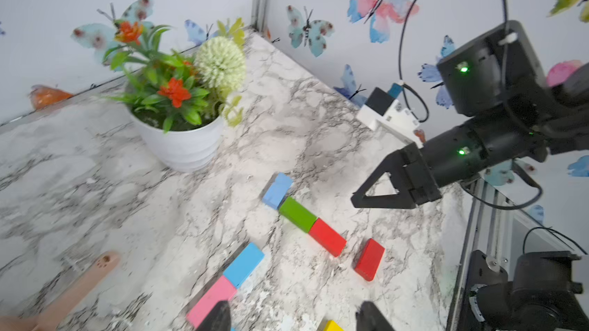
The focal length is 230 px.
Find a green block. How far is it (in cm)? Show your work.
Position in the image: (293, 210)
Opposite edges: (283, 203), (312, 225)
Size in the image = sqrt((312 - 283)^2 + (225 - 203)^2) = 36 px
True size: about 6.1 cm
Distance = focal length * true size / size in the image = 230 * 6.1 / 36 = 39.0 cm
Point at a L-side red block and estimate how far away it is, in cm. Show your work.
Position in the image: (374, 251)
Opposite edges: (362, 276), (378, 243)
Size in the image = sqrt((378 - 362)^2 + (276 - 243)^2) = 37 px
True size: about 6.2 cm
Distance = focal length * true size / size in the image = 230 * 6.2 / 37 = 38.5 cm
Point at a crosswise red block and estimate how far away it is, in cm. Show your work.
Position in the image: (323, 233)
Opposite edges: (313, 225), (342, 250)
Size in the image = sqrt((342 - 313)^2 + (250 - 225)^2) = 38 px
True size: about 6.0 cm
Distance = focal length * true size / size in the image = 230 * 6.0 / 38 = 36.3 cm
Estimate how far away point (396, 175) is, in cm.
27.3
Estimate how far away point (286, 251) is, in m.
0.373
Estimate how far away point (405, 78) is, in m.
0.575
